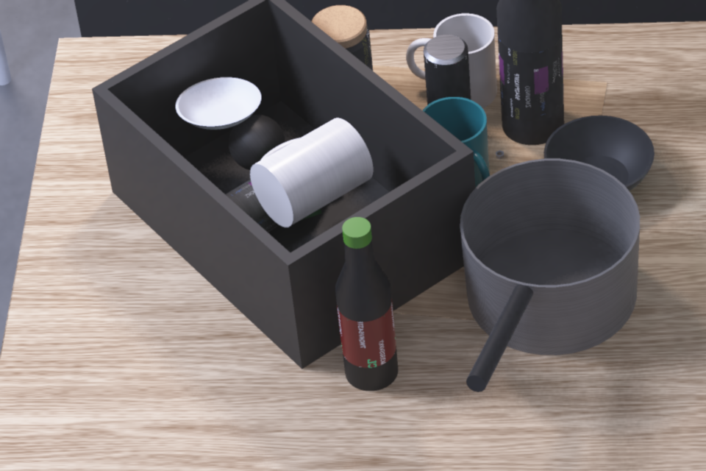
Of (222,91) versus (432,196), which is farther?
(222,91)

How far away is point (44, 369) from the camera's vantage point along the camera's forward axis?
2.936m

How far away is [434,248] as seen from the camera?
115.74 inches

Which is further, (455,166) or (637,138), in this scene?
(637,138)

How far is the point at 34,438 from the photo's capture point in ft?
9.400

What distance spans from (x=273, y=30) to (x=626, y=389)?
2.093 ft

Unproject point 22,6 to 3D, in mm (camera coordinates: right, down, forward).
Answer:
(-582, -403, 4553)

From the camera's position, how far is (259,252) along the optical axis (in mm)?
2832

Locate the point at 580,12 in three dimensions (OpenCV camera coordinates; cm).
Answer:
(30.5, -29.9, 346.8)

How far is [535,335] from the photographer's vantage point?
2872 mm

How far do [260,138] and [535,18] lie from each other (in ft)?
1.143

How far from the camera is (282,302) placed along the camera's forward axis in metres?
2.851

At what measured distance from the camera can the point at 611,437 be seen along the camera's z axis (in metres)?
2.805

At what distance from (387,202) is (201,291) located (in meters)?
0.288

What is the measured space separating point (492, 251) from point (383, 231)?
0.195 m

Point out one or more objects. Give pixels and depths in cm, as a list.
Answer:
- bowl (604, 146): 310.1 cm
- ball (254, 140): 301.6 cm

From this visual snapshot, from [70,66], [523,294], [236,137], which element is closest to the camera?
[523,294]

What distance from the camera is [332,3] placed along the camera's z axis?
3477 mm
